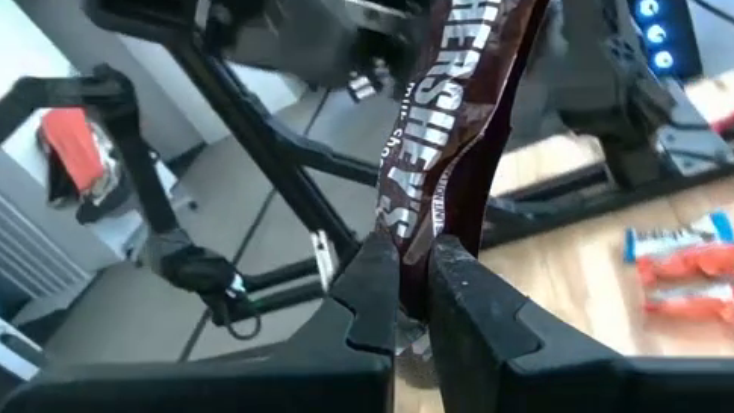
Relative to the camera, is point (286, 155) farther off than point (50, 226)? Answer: no
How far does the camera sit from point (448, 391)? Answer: roughly 0.08 m
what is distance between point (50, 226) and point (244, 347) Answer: roughly 2.32 m
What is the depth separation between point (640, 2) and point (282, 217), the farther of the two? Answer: roughly 1.29 m
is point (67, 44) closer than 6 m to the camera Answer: yes
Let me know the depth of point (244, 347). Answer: roughly 2.20 m
